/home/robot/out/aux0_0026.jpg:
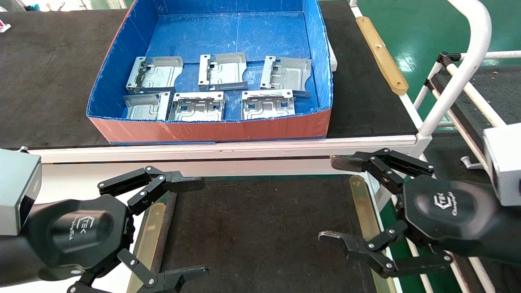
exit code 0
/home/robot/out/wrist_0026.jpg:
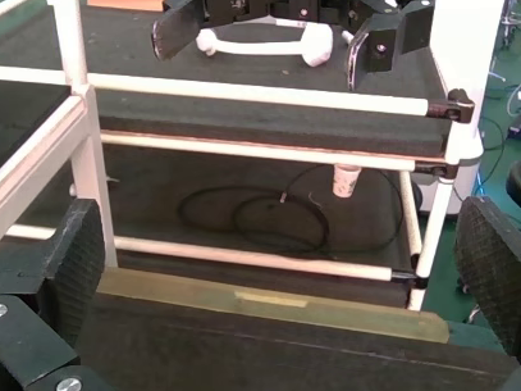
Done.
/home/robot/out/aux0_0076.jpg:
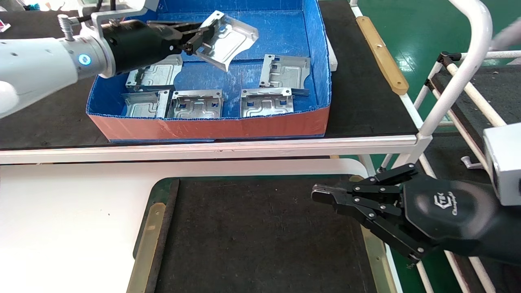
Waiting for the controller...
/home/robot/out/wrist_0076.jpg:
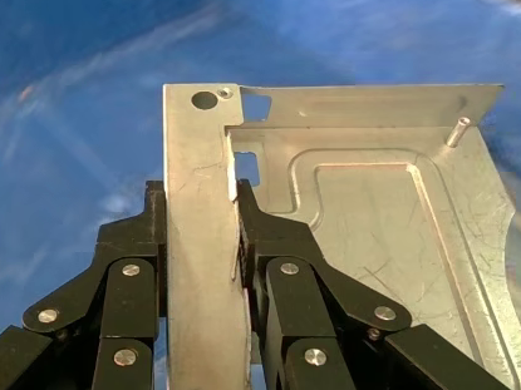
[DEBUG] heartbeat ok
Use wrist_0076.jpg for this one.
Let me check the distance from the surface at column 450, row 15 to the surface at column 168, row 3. 0.211 m
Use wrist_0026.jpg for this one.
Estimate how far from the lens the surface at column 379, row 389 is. 0.513 m
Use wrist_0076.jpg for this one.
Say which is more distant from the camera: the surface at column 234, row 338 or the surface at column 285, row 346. The surface at column 234, row 338
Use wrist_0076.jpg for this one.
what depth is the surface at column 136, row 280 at 0.117 m
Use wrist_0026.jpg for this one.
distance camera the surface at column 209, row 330 0.568 m
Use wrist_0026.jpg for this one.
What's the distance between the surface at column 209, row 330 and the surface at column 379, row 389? 0.174 m
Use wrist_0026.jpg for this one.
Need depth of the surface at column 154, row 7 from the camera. 1.546 m
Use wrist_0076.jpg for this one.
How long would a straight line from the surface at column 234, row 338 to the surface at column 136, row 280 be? 0.032 m
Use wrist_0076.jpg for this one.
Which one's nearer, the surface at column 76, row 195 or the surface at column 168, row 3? The surface at column 76, row 195
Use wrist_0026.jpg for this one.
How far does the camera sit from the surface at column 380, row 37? 0.274 m
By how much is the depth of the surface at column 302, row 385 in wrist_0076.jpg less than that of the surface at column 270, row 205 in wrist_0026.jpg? 1.335 m
